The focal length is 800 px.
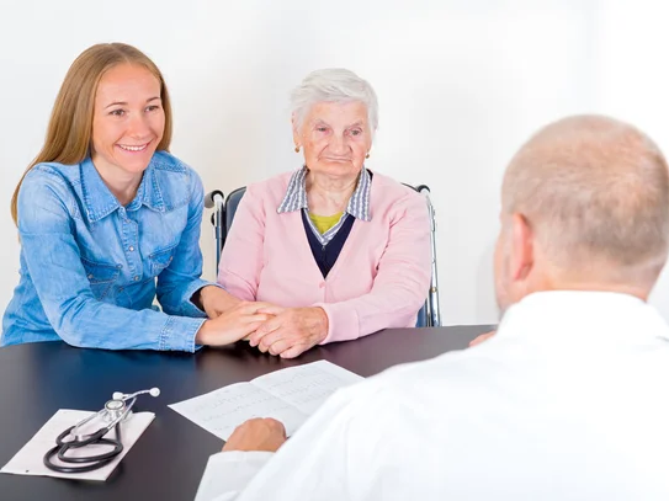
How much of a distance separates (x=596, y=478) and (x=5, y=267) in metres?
3.13

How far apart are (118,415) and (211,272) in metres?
2.12

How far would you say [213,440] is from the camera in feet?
4.39

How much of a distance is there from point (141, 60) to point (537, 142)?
1.39 meters

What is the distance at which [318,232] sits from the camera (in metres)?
2.31

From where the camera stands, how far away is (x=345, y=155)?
2.29 metres

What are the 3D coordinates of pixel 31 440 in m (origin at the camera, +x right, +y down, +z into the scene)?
(-0.51, 0.32, 1.34)

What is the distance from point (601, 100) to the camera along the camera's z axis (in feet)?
10.6

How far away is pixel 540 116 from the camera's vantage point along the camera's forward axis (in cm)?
326

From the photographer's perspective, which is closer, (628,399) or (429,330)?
(628,399)

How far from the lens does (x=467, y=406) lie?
31.5 inches

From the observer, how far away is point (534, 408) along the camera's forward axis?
2.60 ft

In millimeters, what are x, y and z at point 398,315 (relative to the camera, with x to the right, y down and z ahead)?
(165, 168, 2043)

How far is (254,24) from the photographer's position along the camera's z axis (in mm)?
3227

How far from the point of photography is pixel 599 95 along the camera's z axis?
10.6ft

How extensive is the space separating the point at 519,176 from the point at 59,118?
141 centimetres

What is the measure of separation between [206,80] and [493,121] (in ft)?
3.90

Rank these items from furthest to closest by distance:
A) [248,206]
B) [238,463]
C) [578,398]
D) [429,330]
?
1. [248,206]
2. [429,330]
3. [238,463]
4. [578,398]

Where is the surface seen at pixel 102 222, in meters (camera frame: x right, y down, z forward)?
(-0.57, -0.07, 1.98)

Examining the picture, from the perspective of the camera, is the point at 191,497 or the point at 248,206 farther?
the point at 248,206

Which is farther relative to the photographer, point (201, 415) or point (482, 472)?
point (201, 415)

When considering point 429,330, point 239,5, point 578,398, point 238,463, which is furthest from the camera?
point 239,5

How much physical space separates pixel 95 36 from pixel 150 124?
138 cm
